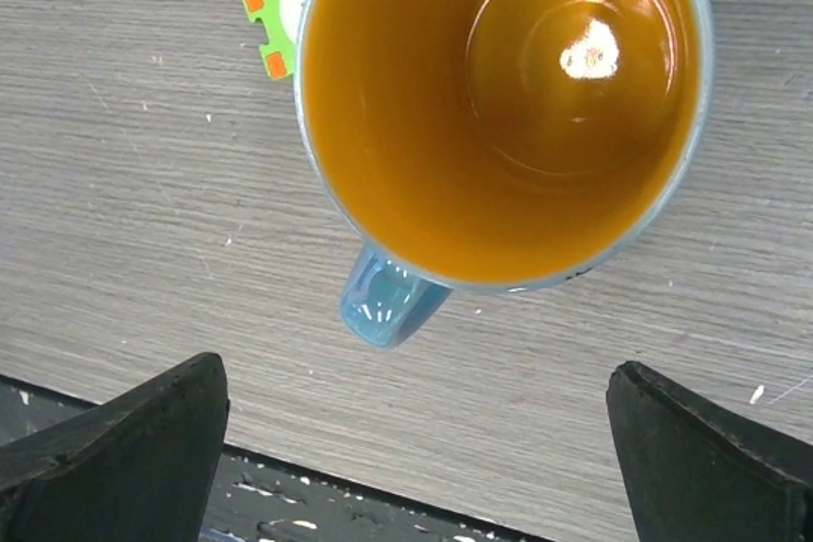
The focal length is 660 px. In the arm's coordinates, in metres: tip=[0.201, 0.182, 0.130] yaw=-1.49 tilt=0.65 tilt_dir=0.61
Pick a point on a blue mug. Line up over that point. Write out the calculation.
Blue mug: at (505, 59)
Spot straight below the gripper: (530, 247)
Error right in the image ~ -0.009 m
Error up in the image ~ 0.069 m
Image right, in the arm's axes = (cos(yaw), sin(yaw)) = (cos(-1.49), sin(-1.49)) = (0.081, -0.997)
Image up, in the arm's axes = (-sin(yaw), cos(yaw)) = (0.997, 0.081)
Move = error right * image right + error up * image up = -0.009 * (0.081, -0.997) + 0.069 * (0.997, 0.081) = (0.068, 0.015) m
New position = tip + move = (0.201, 0.182) + (0.068, 0.015) = (0.269, 0.197) m
Length of the move = sqrt(0.068**2 + 0.015**2) = 0.070 m
Lined up already (within 0.02 m)? 0.070 >= 0.02, so no
